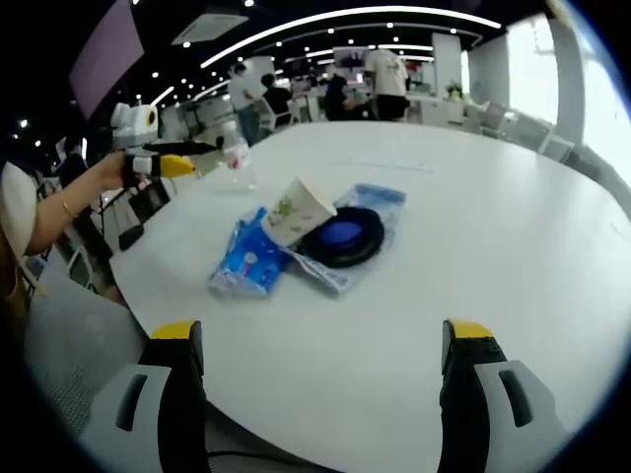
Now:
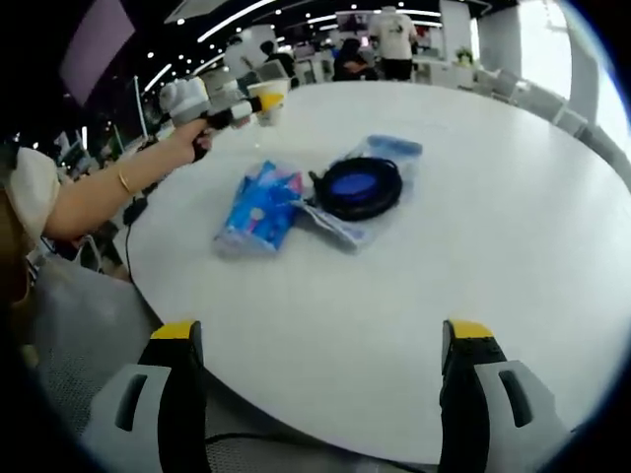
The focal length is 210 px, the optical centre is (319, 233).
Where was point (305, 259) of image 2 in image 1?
[293, 302]
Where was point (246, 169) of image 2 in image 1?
[242, 214]
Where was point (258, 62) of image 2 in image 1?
[258, 94]
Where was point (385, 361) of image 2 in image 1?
[364, 392]
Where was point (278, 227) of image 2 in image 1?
[270, 271]
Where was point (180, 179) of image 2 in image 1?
[178, 213]
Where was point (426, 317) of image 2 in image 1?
[402, 355]
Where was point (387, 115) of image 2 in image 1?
[376, 160]
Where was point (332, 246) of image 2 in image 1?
[319, 292]
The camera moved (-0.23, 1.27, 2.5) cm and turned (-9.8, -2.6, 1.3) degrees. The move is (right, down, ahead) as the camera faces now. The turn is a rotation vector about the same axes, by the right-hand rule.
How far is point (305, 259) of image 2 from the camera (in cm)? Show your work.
Match in image 1: (293, 302)
Lens distortion: small
Without the rotation = (293, 302) rotated by (9.8, 2.6, -1.3) degrees = (305, 264)
Disparity in y = 264 − 259 = 5 px, too small to triangulate
Depth by eye ≈ 22.0 cm
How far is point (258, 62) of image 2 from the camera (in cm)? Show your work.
Match in image 1: (258, 94)
Lens distortion: too large to triangulate
Depth by eye ≈ 234.4 cm
